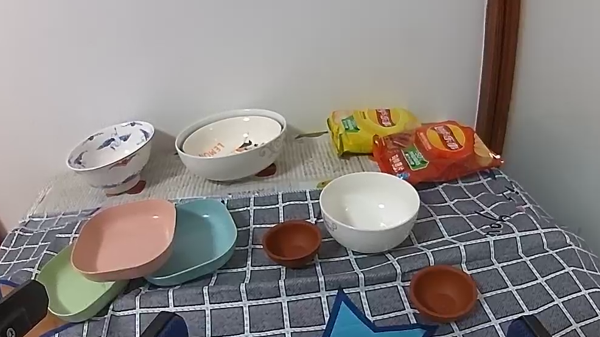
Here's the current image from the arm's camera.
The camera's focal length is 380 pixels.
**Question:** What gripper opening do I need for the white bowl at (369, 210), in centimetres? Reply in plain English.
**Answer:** The white bowl at (369, 210) is roughly 11.8 centimetres across.

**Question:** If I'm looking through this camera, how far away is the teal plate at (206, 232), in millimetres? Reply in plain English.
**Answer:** The teal plate at (206, 232) lies at roughly 499 millimetres from the camera.

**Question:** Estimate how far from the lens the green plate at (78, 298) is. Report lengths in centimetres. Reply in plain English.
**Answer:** The estimated depth of the green plate at (78, 298) from the camera is 38.9 centimetres.

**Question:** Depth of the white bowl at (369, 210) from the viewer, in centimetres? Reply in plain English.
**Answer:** The white bowl at (369, 210) is at a depth of 50.2 centimetres.

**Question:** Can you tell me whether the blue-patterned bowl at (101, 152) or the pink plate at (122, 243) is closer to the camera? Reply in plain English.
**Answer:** Looking at the blue-patterned bowl at (101, 152) and the pink plate at (122, 243), what sits nearer the lens is the pink plate.

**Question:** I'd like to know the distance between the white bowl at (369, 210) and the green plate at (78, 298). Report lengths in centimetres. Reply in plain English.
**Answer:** Going straight from the white bowl at (369, 210) to the green plate at (78, 298) covers 41.4 centimetres.

